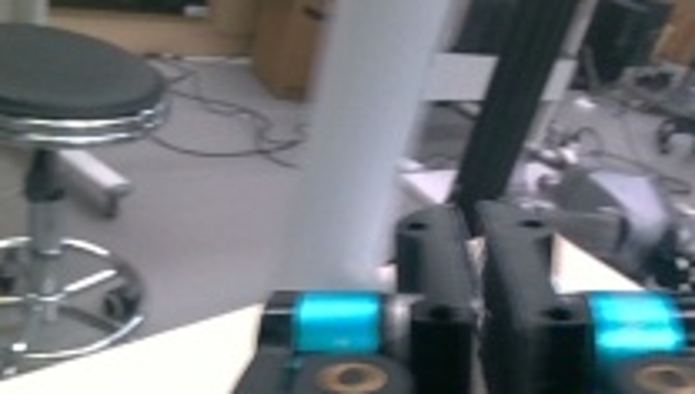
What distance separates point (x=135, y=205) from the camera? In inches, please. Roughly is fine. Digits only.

68

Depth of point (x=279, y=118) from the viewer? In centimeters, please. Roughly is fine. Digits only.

245

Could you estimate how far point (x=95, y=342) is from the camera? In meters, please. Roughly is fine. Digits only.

1.22

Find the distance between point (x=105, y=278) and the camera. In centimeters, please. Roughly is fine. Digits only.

128

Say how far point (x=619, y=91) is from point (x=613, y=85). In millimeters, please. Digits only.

48

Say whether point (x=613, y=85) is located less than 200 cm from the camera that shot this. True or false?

false

